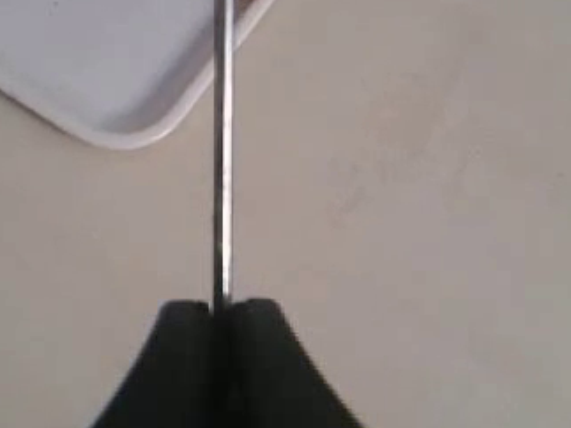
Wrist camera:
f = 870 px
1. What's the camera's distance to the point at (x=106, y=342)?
It's 332 mm away.
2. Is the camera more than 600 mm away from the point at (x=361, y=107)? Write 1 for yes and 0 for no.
0
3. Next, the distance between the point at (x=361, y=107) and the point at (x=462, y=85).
I get 47 mm.
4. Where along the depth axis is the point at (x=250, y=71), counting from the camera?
377 mm from the camera.
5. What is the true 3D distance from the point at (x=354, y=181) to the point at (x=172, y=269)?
~84 mm
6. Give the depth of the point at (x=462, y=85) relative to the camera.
It's about 387 mm away.
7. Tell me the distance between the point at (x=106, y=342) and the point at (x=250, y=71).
approx 130 mm
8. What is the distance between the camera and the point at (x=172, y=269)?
Around 344 mm.
